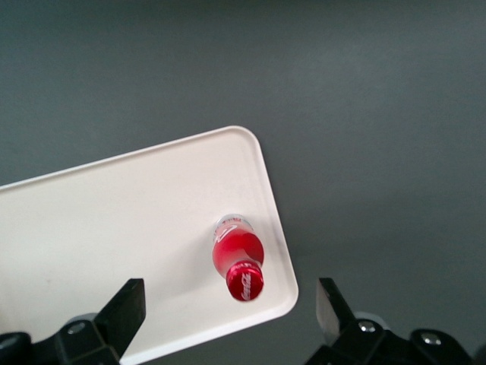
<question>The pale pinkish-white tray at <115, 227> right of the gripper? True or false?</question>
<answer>false</answer>
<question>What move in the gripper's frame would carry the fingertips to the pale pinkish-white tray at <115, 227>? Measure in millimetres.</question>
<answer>Move 161 mm to the left, 33 mm down and 218 mm forward.</answer>
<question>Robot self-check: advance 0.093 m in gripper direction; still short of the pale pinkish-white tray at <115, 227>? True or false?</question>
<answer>true</answer>
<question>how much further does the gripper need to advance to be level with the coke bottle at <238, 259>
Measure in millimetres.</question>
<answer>Still 78 mm.</answer>
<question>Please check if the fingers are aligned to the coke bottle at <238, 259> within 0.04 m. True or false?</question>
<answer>true</answer>
